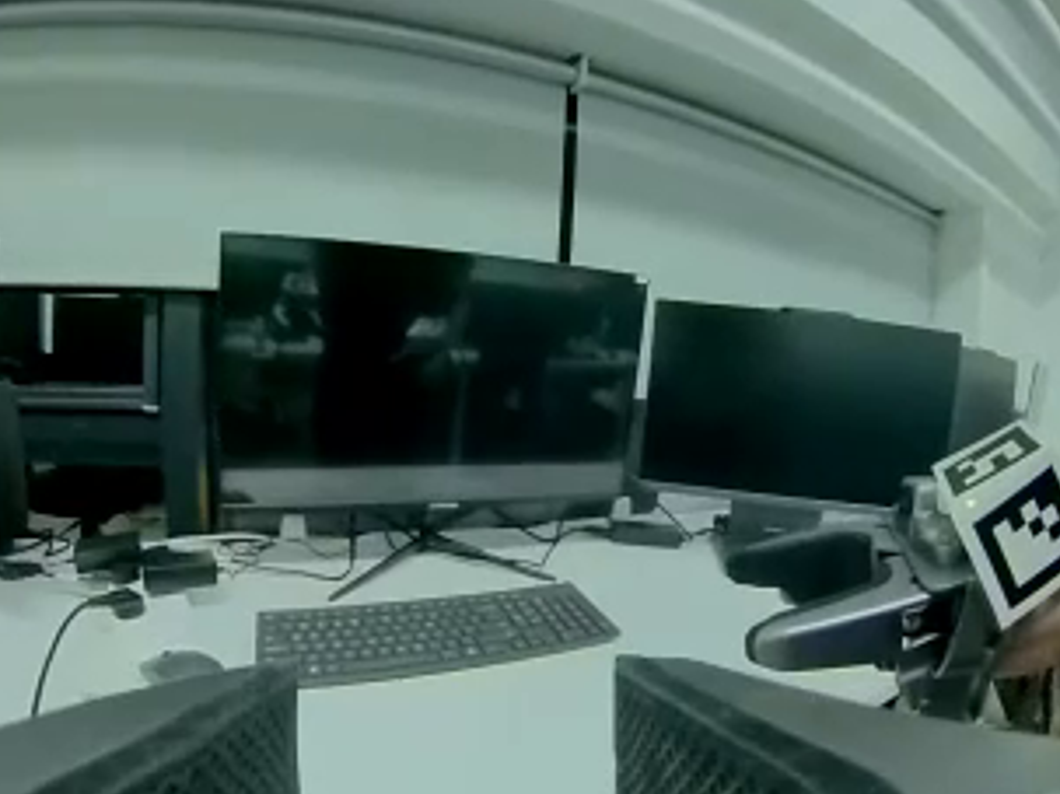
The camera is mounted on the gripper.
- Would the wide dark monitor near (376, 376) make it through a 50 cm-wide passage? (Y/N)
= Y
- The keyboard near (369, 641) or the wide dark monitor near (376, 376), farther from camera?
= wide dark monitor
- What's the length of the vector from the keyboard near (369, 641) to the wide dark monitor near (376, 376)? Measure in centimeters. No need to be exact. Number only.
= 33
